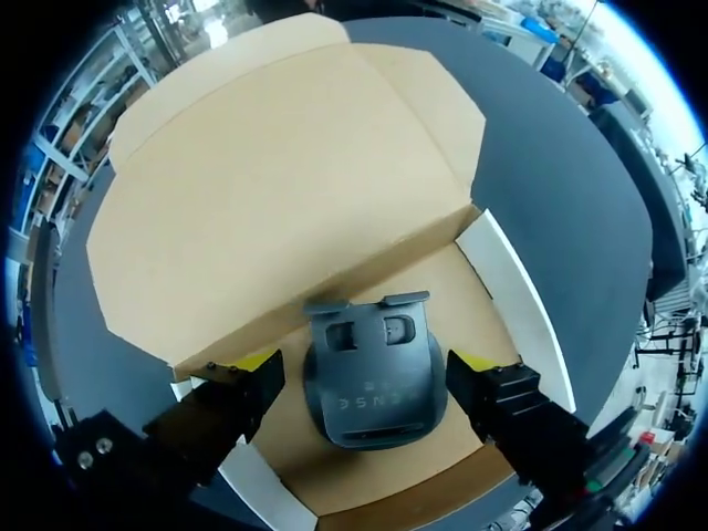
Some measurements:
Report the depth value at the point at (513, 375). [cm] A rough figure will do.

6

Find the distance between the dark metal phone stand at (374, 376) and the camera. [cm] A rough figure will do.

11

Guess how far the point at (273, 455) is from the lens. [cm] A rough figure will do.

11

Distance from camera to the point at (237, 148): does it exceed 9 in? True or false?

false

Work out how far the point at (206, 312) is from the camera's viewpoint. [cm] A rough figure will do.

10

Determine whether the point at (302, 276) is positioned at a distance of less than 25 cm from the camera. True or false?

true

